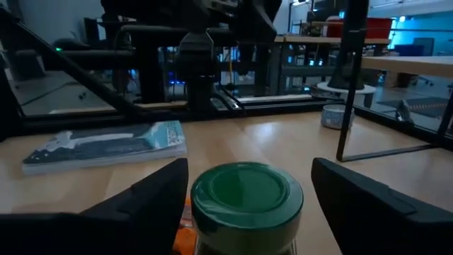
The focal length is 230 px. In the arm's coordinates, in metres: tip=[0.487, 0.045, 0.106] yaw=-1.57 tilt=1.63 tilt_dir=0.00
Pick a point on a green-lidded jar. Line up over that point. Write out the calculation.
Green-lidded jar: pixel (248, 195)
Going straight down, the gripper lands at: (250, 168)
Offset right in the picture ≈ -0.003 m
Offset up in the picture ≈ -0.023 m
Picture right, in the arm's axes = (cos(yaw), sin(yaw)) = (cos(-1.57), sin(-1.57)) = (0.001, -1.000)
Picture up, in the arm's axes = (-sin(yaw), cos(yaw)) = (1.000, 0.001)
Move = offset right · picture right + offset up · picture up = -0.003 · (0.001, -1.000) + (-0.023) · (1.000, 0.001) = (-0.023, 0.003) m
Goal = tip + move = (0.487, 0.045) + (-0.023, 0.003) = (0.464, 0.048) m
Length of the move = √((-0.023)² + 0.003²) = 0.023 m
Lined up to begin with (within 0.02 m)? 0.023 ≥ 0.02, so no
